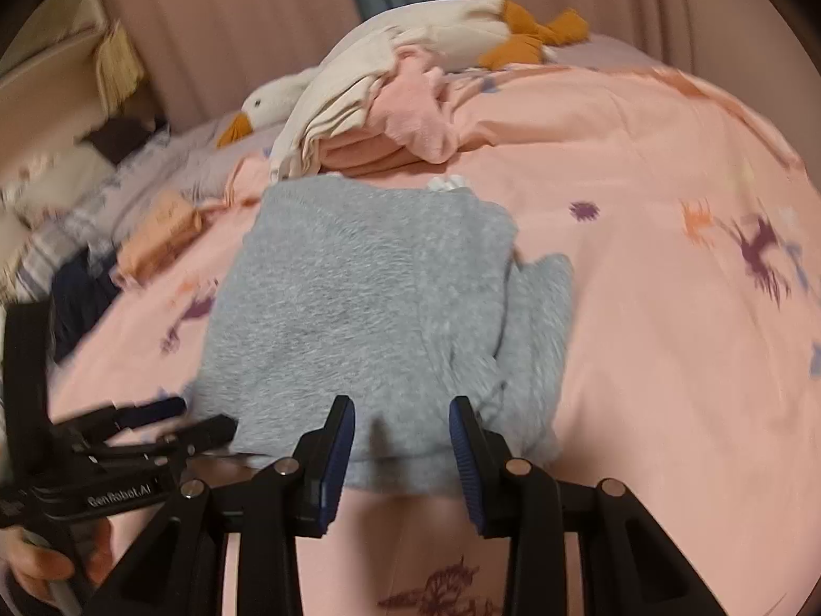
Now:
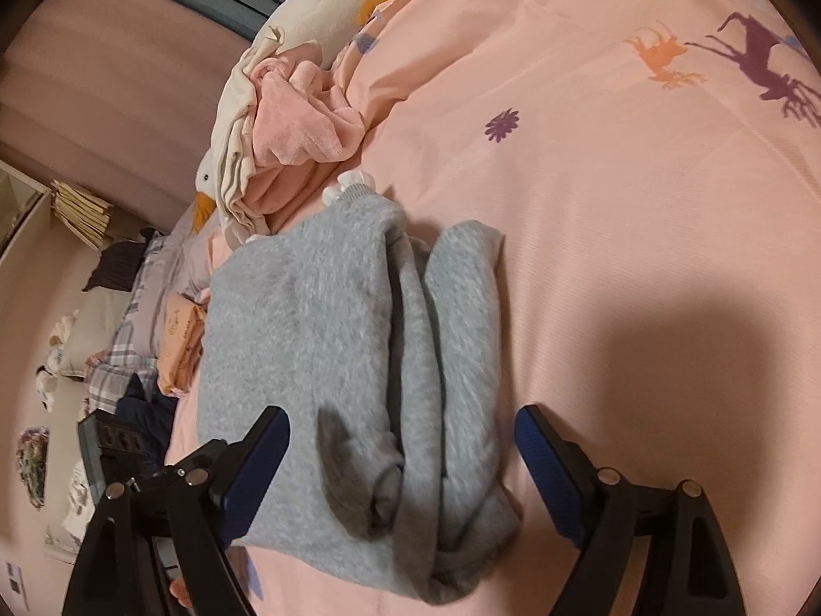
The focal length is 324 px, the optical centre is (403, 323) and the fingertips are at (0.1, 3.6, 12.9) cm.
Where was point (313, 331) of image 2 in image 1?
[428, 273]
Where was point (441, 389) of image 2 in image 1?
[532, 344]
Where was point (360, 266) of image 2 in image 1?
[497, 246]
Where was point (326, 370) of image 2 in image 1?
[434, 306]
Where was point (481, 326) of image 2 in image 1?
[566, 316]
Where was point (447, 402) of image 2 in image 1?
[537, 353]
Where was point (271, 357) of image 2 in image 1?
[366, 277]
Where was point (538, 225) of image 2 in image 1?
[598, 282]
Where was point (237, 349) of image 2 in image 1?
[313, 257]
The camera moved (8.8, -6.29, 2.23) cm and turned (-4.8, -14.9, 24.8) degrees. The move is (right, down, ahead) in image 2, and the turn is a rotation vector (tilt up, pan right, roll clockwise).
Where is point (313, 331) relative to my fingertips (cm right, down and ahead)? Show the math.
In image 1: (428, 273)
Lens distortion: small
Corrected for the turn = (428, 273) rotated by (4.8, 14.9, -24.8) degrees = (483, 217)
Shift in x = 483 − 313 = 170 px
Pixels from centre = 483 − 403 = 80 px
Depth = (focal length × move right − pixels from centre × move ahead) ÷ shift = (324 × 8.8 − 80 × 2.23) ÷ 170 = (2851.2 − 178.4) ÷ 170 = 2672.8 ÷ 170 = 15.7 cm
Right of the camera = (x − centre x) × depth ÷ focal length = (313 − 403) × 15.7 ÷ 324 = -4.4 cm
Down from the camera = (y − centre y) × depth ÷ focal length = (331 − 323) × 15.7 ÷ 324 = 0.4 cm
Offset = (right, down, depth) − fingertips = (-4.4, 0.4, 15.7) − (0.1, 3.6, 12.9) = (-4.5, -3.2, 2.8) cm
Between the fingers? no
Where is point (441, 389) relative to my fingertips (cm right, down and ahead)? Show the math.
In image 1: (532, 344)
Lens distortion: small
Corrected for the turn = (532, 344) rotated by (4.8, 14.9, -24.8) degrees = (632, 234)
Shift in x = 632 − 441 = 191 px
Pixels from centre = 632 − 403 = 229 px
Depth = (focal length × move right − pixels from centre × move ahead) ÷ shift = (324 × 8.8 − 229 × 2.23) ÷ 191 = (2851.2 − 510.67) ÷ 191 = 2340.53 ÷ 191 = 12.3 cm
Right of the camera = (x − centre x) × depth ÷ focal length = (441 − 403) × 12.3 ÷ 324 = 1.4 cm
Down from the camera = (y − centre y) × depth ÷ focal length = (389 − 323) × 12.3 ÷ 324 = 2.5 cm
Offset = (right, down, depth) − fingertips = (1.4, 2.5, 12.3) − (0.1, 3.6, 12.9) = (1.3, -1.1, -0.6) cm
Between the fingers? maybe
